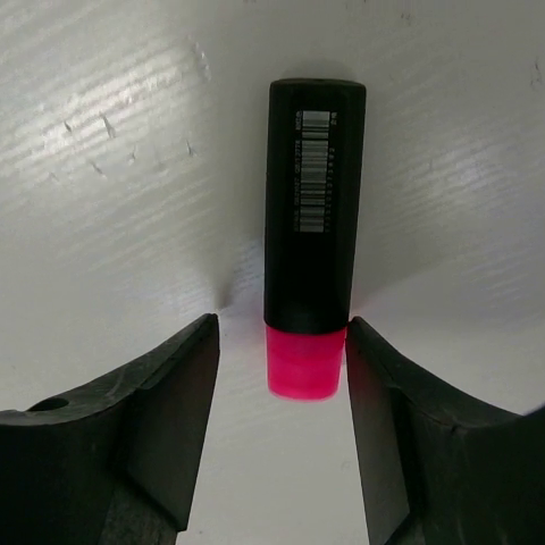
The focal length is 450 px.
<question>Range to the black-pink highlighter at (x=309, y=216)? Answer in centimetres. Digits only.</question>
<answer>12.1</answer>
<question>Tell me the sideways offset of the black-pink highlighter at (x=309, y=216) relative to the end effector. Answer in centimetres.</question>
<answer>0.9 to the right</answer>
